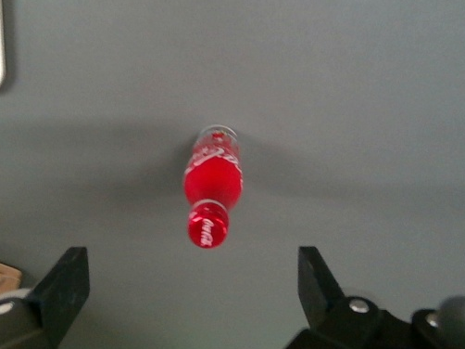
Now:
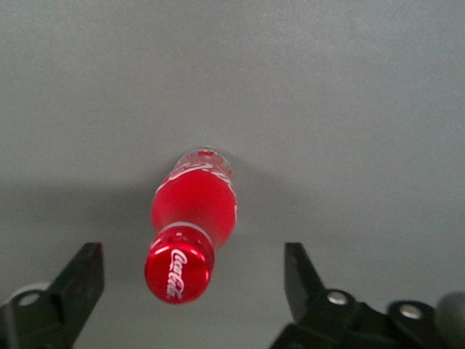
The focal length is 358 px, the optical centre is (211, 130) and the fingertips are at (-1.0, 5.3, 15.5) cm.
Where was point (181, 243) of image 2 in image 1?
[208, 215]
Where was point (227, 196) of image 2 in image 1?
[235, 175]
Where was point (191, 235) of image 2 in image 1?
[213, 208]
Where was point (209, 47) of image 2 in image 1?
[215, 45]
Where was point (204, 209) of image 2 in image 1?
[220, 188]
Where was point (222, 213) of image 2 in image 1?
[232, 187]
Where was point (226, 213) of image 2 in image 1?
[235, 186]
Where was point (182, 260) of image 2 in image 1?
[210, 224]
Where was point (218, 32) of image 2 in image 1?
[221, 32]
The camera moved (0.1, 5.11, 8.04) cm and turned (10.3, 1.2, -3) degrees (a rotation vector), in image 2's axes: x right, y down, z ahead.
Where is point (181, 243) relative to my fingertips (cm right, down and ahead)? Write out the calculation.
Match in image 1: (208, 215)
Lens distortion: small
Corrected for the turn = (208, 215) rotated by (-10.3, -1.2, 3) degrees = (194, 286)
Parallax in y = 286 − 243 = 43 px
Pixels from centre = 286 − 130 = 156 px
Depth = (focal length × move down − pixels from centre × move ahead) ÷ parallax = (358 × 5.11 − 156 × 8.04) ÷ 43 = (1829.38 − 1254.24) ÷ 43 = 575.14 ÷ 43 = 13.4 cm
Right of the camera = (x − centre x) × depth ÷ focal length = (181 − 211) × 13.4 ÷ 358 = -1.1 cm
Down from the camera = (y − centre y) × depth ÷ focal length = (243 − 130) × 13.4 ÷ 358 = 4.2 cm
From the fingertips = (right, down, depth) − fingertips = (-1.1, 4.2, 13.4) − (-1.0, 5.3, 15.5) = (-0.1, -1.1, -2.1) cm
Is that point where the fingertips would close? maybe
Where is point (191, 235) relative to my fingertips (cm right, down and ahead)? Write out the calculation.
Match in image 1: (213, 208)
Lens distortion: small
Corrected for the turn = (213, 208) rotated by (-10.3, -1.2, 3) degrees = (199, 279)
Parallax in y = 279 − 235 = 44 px
Pixels from centre = 279 − 130 = 149 px
Depth = (focal length × move down − pixels from centre × move ahead) ÷ parallax = (358 × 5.11 − 149 × 8.04) ÷ 44 = (1829.38 − 1197.96) ÷ 44 = 631.42 ÷ 44 = 14.4 cm
Right of the camera = (x − centre x) × depth ÷ focal length = (191 − 211) × 14.4 ÷ 358 = -0.8 cm
Down from the camera = (y − centre y) × depth ÷ focal length = (235 − 130) × 14.4 ÷ 358 = 4.2 cm
From the fingertips = (right, down, depth) − fingertips = (-0.8, 4.2, 14.4) − (-1.0, 5.3, 15.5) = (0.2, -1.1, -1.1) cm
Is that point where the fingertips would close? maybe
